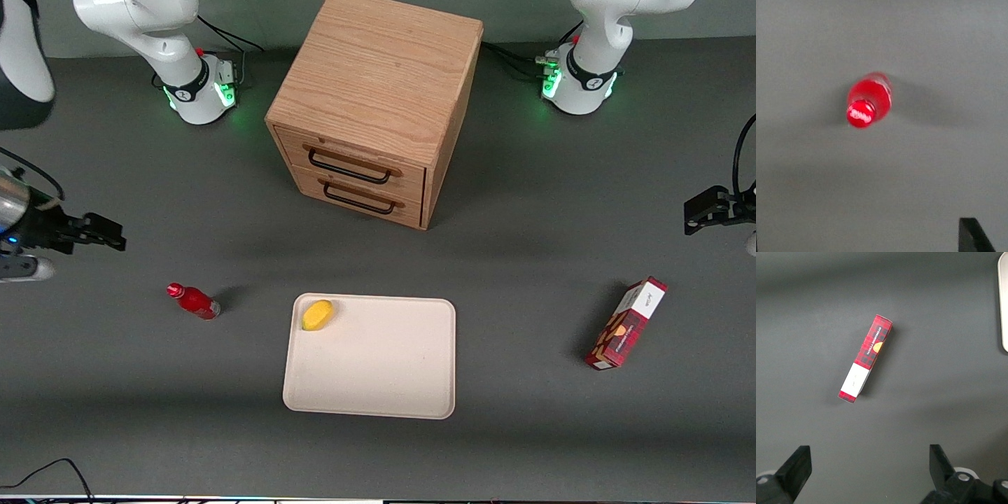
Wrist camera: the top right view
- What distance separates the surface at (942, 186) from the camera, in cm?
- 53.6 cm
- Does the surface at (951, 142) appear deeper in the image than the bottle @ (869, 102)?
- Yes
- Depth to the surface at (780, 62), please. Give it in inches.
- 19.8 in
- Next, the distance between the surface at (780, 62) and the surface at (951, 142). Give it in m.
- 0.281 m
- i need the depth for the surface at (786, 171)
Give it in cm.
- 54.3 cm
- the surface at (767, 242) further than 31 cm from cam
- Yes
